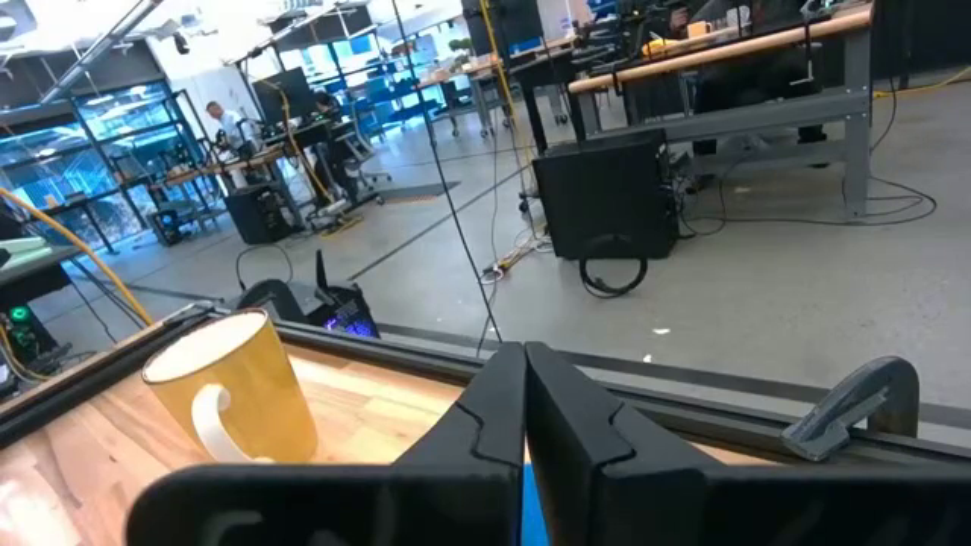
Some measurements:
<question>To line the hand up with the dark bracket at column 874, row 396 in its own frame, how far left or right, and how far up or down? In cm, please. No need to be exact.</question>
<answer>Right 21 centimeters / down 10 centimeters</answer>
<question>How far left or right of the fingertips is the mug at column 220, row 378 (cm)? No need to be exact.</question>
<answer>Left 19 centimeters</answer>
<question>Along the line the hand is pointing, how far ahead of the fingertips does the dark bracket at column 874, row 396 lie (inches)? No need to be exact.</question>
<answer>~5 inches</answer>
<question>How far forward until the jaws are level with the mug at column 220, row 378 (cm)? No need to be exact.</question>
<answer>~20 centimeters</answer>
